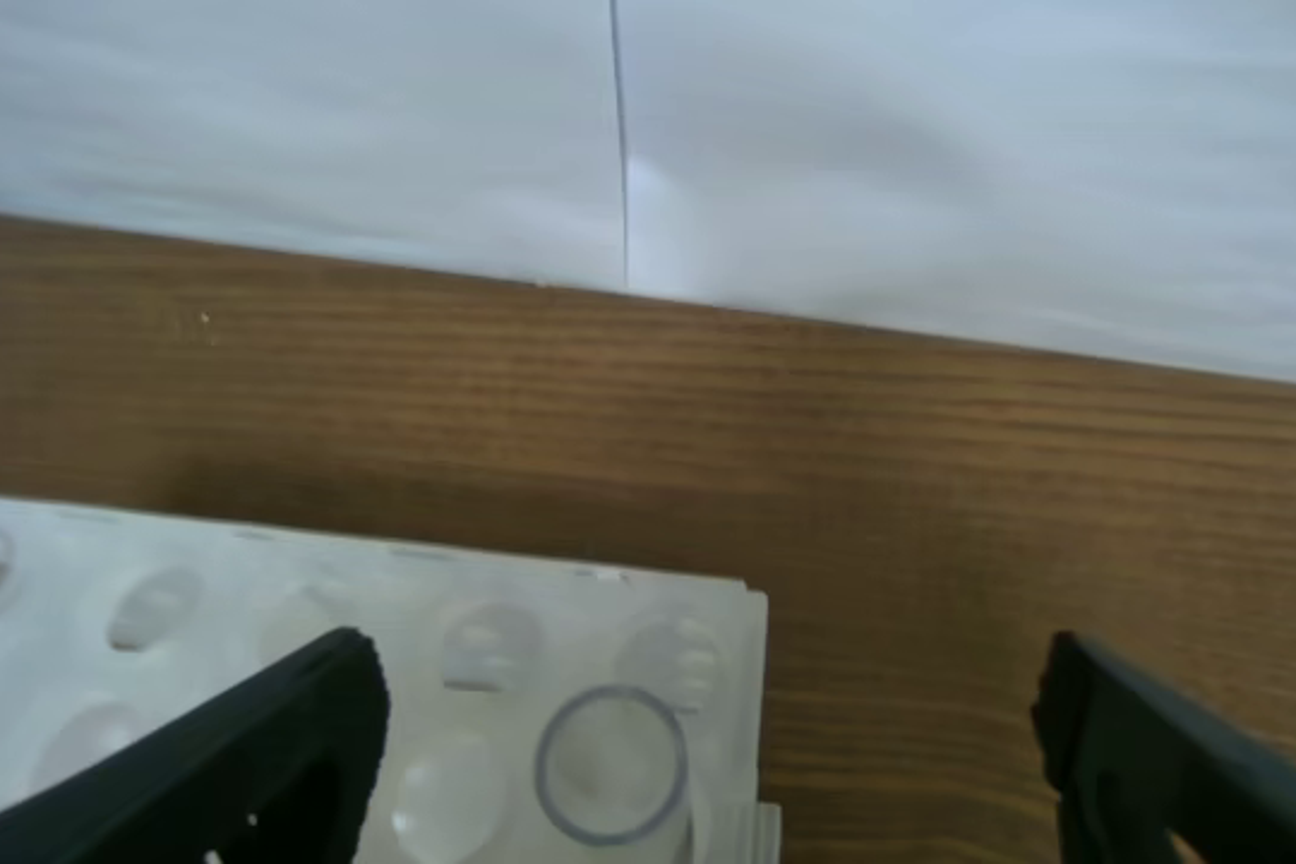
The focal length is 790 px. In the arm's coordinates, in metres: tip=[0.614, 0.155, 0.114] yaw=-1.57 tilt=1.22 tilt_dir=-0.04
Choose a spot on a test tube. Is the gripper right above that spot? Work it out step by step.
Test tube: pixel (610, 766)
Going straight down, the gripper lands at: (707, 742)
Offset right in the picture ≈ -0.015 m
Offset up in the picture ≈ -0.004 m
Picture right, in the arm's axes = (cos(yaw), sin(yaw)) = (cos(-1.57), sin(-1.57)) = (0.001, -1.000)
Picture up, in the arm's axes = (-sin(yaw), cos(yaw)) = (1.000, 0.001)
Move = offset right * picture right + offset up * picture up = -0.015 * (0.001, -1.000) + (-0.004) * (1.000, 0.001) = (-0.004, 0.015) m
Goal = tip + move = (0.614, 0.155) + (-0.004, 0.015) = (0.610, 0.170) m
Distance to move = sqrt((-0.004)^2 + 0.015^2) = 0.016 m
Lined up (within 0.02 m)? 0.016 < 0.02, so yes
